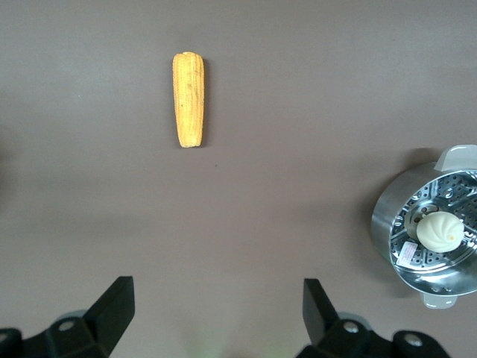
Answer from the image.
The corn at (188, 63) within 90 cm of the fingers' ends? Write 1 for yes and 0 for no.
1

